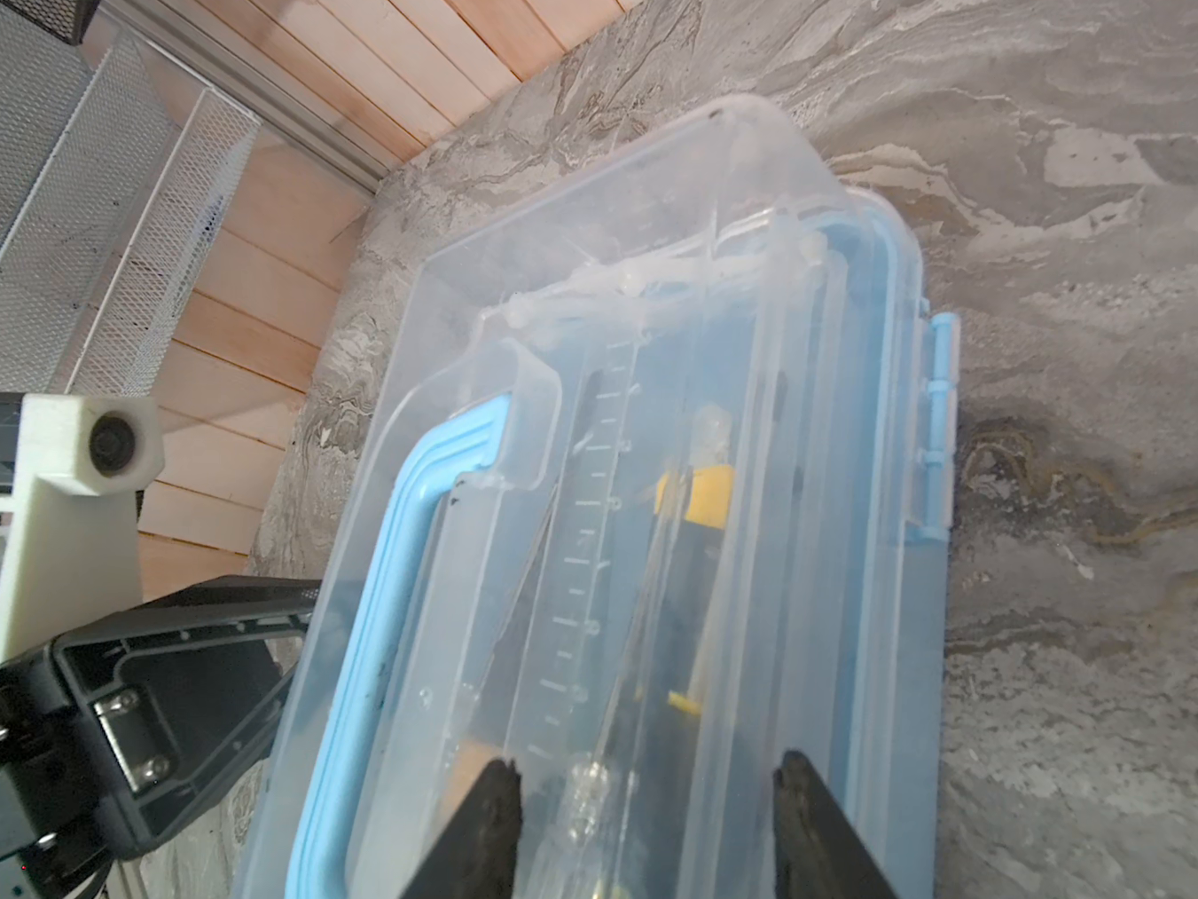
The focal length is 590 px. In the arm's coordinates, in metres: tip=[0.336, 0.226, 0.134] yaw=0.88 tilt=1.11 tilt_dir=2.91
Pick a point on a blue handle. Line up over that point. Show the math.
Blue handle: at (458, 449)
Where the gripper would land: (695, 789)
Error right in the picture ~ -0.074 m
Error up in the picture ~ 0.085 m
Picture right, in the arm's axes = (cos(yaw), sin(yaw)) = (cos(0.88), sin(0.88)) = (0.637, 0.771)
Picture up, in the arm's axes = (-sin(yaw), cos(yaw)) = (-0.771, 0.637)
Move = error right * picture right + error up * picture up = -0.074 * (0.637, 0.771) + 0.085 * (-0.771, 0.637) = (-0.113, -0.003) m
New position = tip + move = (0.336, 0.226) + (-0.113, -0.003) = (0.223, 0.223) m
Length of the move = sqrt((-0.113)**2 + (-0.003)**2) = 0.113 m
Lined up to begin with (within 0.02 m)? 0.113 >= 0.02, so no
